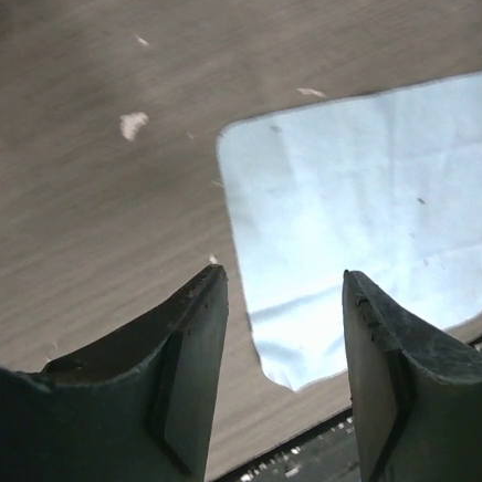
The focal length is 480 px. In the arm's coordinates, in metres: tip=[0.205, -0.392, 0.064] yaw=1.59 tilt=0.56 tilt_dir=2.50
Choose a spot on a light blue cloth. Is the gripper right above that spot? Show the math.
Light blue cloth: at (367, 177)
Spot straight below the gripper: (240, 215)
Error right in the picture: about 0.056 m
Error up in the picture: about 0.010 m
Picture right, in the arm's axes = (cos(yaw), sin(yaw)) = (cos(1.59), sin(1.59)) = (-0.019, 1.000)
Picture up, in the arm's axes = (-sin(yaw), cos(yaw)) = (-1.000, -0.019)
Move = error right * picture right + error up * picture up = 0.056 * (-0.019, 1.000) + 0.010 * (-1.000, -0.019) = (-0.011, 0.056) m
Target = tip + move = (0.205, -0.392) + (-0.011, 0.056) = (0.194, -0.336) m
Length of the move = sqrt((-0.011)^2 + 0.056^2) = 0.057 m
Lined up (within 0.02 m)? 0.057 >= 0.02, so no
